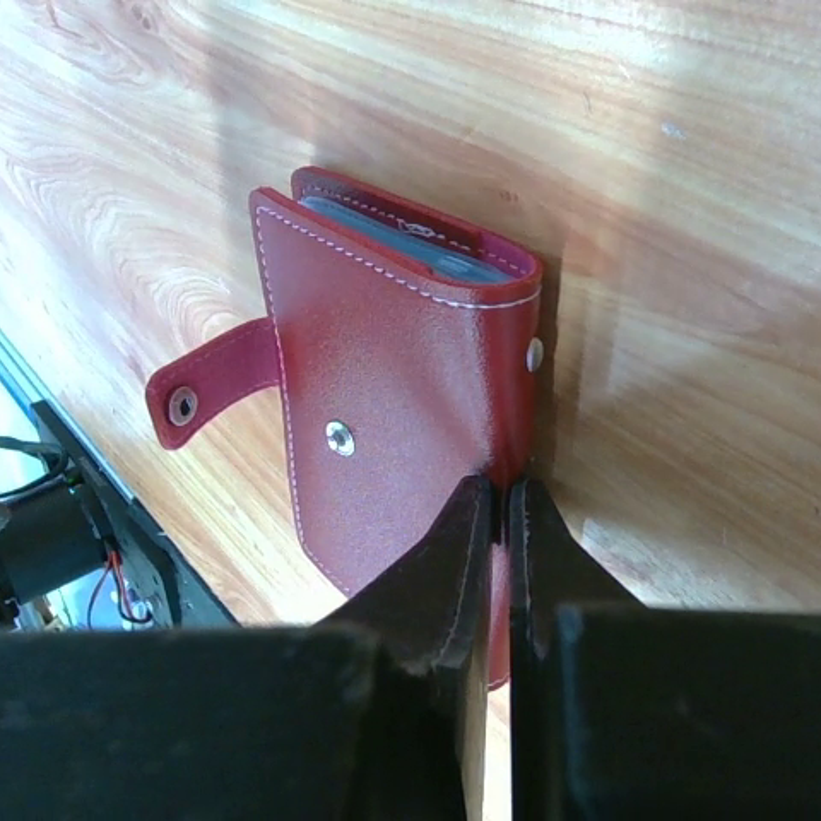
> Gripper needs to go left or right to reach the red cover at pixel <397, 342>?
left
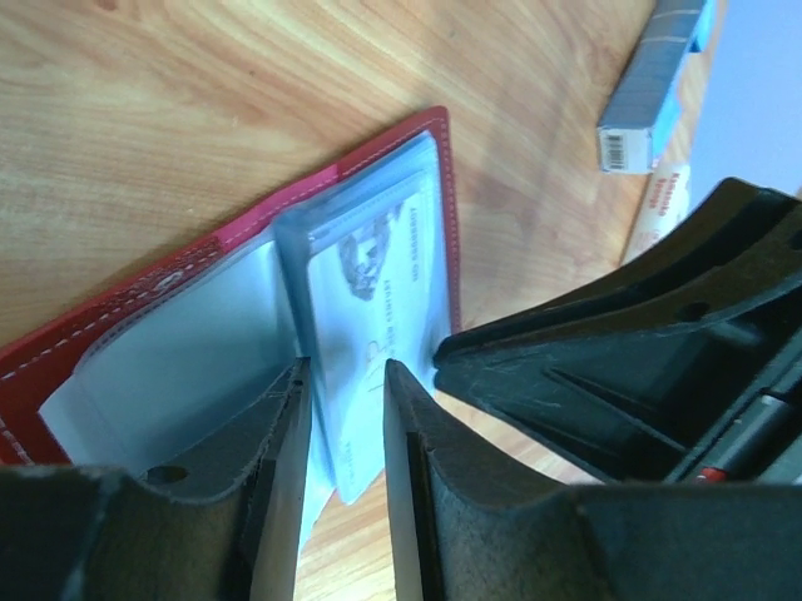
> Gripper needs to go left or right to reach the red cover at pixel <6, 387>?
left
